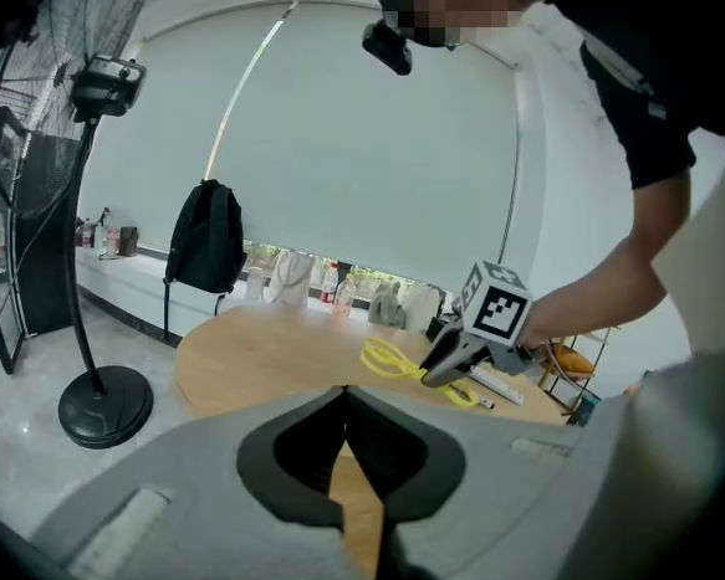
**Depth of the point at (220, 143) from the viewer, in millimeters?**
It's roughly 712mm from the lens.

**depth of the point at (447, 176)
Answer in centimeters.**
Its depth is about 90.0cm.

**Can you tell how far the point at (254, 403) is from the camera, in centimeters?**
22.2cm, roughly.

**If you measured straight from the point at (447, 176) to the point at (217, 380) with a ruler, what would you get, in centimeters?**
roughly 122.9cm

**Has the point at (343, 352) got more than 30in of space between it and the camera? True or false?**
False.

